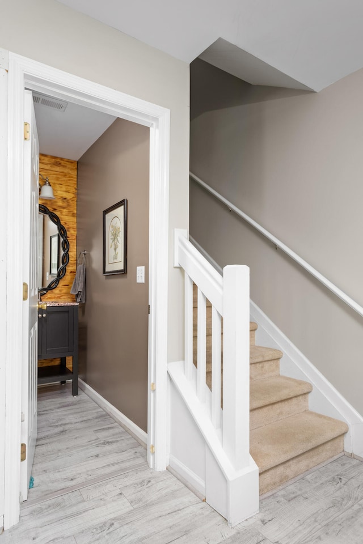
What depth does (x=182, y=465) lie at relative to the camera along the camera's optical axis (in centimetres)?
197

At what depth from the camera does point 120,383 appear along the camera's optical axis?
283 centimetres

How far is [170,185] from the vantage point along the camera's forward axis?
2102 mm

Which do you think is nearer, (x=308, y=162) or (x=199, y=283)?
(x=199, y=283)

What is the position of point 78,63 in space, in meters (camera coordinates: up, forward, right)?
(1.04, 1.77, -0.51)

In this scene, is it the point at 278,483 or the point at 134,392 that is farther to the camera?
the point at 134,392

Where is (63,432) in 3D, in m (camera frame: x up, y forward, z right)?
(-1.18, 2.61, -0.87)

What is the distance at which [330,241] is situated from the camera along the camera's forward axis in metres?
2.41

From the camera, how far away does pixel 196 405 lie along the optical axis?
1.89 metres

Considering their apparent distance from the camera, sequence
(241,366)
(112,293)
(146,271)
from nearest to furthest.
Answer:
(241,366)
(146,271)
(112,293)

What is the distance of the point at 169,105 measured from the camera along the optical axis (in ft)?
6.89

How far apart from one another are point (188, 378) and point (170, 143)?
1.37m

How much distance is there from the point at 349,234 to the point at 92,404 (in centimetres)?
255

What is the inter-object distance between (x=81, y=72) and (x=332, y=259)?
1.87 m

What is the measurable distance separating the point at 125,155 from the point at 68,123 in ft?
2.38

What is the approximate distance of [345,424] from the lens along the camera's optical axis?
2.26 m

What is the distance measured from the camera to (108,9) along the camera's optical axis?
68.4 inches

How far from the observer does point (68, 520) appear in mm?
1635

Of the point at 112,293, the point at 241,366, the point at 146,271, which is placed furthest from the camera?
the point at 112,293

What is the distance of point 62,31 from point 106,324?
2185 millimetres

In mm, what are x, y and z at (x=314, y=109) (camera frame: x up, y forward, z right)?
(1159, 2533, 949)

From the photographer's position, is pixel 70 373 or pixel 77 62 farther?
pixel 70 373

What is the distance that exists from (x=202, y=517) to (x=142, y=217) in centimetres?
181
